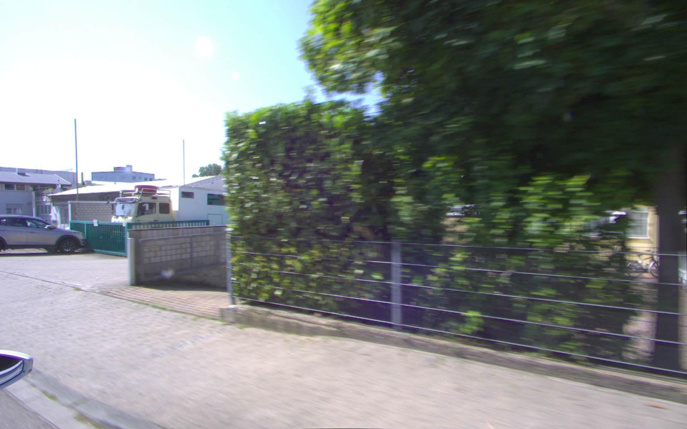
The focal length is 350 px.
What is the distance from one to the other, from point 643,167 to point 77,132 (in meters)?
23.8

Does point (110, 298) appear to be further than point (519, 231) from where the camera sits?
Yes

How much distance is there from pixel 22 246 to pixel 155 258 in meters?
11.9

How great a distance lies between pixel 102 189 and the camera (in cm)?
3585

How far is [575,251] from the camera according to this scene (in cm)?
286

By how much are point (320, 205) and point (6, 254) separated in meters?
17.8

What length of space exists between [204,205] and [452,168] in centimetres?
1782

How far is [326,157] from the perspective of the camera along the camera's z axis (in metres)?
3.89

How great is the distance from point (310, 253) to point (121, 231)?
1540cm

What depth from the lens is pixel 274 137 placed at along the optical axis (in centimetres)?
411

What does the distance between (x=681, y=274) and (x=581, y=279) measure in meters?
1.02

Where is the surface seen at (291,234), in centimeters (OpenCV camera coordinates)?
(-64, 16, 429)

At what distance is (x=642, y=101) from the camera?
2797 mm

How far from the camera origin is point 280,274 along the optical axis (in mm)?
4393

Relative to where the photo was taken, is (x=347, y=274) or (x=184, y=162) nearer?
(x=347, y=274)

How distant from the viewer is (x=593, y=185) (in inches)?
127

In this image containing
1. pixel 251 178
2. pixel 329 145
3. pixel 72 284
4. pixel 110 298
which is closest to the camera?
pixel 329 145

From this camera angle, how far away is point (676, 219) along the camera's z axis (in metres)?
3.03

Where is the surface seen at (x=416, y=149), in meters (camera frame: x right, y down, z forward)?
(0.75, -0.71, 3.62)

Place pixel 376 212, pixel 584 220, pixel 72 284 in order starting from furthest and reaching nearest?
pixel 72 284 > pixel 376 212 > pixel 584 220

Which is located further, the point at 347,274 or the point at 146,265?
the point at 146,265

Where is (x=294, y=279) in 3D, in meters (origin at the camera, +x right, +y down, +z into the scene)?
(-0.65, 0.73, 4.61)

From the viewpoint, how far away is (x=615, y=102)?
8.80ft
